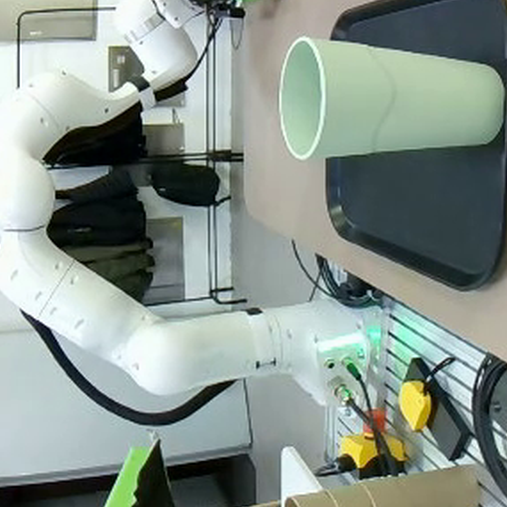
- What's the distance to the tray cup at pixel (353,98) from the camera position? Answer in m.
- The depth is 0.412 metres.
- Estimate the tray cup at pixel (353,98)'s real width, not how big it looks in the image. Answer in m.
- It's about 0.072 metres across.
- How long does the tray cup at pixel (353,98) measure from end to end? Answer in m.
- It's 0.173 metres long.
